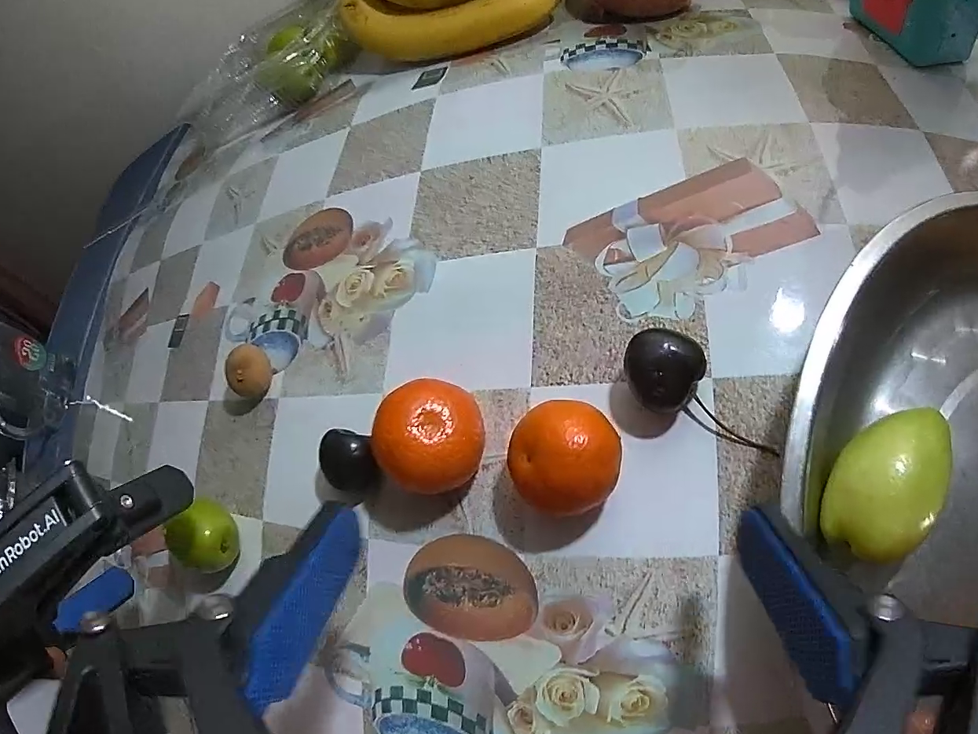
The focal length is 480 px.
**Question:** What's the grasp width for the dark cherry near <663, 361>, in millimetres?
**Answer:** 25

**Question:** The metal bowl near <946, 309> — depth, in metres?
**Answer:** 0.14

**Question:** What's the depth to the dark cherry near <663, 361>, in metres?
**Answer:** 0.15

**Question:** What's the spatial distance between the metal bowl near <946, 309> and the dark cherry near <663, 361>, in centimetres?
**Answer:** 12

